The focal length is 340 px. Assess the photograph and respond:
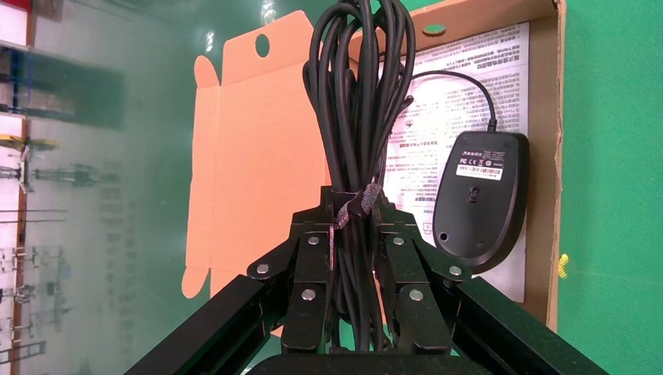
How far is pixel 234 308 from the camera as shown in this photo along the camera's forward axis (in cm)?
9.0

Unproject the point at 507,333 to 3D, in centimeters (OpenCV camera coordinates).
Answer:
(4.4, 3.6, 8.5)

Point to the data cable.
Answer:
[360,94]

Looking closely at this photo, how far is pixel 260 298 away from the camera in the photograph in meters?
0.100

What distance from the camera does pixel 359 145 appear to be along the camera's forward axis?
0.482 feet

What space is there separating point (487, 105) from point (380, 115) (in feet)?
0.385

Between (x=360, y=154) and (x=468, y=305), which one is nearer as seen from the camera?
(x=468, y=305)

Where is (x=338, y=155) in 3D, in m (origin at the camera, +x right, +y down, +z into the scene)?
(0.003, -0.016, 0.150)

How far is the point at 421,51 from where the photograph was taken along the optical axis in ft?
0.845

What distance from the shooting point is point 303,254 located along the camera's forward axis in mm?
114

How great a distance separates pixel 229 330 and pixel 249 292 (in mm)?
11

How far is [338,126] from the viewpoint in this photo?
148mm

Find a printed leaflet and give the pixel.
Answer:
[460, 86]

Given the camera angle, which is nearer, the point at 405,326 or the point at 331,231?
the point at 405,326

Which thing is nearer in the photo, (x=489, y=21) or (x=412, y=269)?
(x=412, y=269)

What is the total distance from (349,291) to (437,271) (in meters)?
0.054

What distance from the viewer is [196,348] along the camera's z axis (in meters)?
0.078

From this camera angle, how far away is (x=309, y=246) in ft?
0.389

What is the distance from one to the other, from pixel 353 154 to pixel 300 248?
0.050 meters
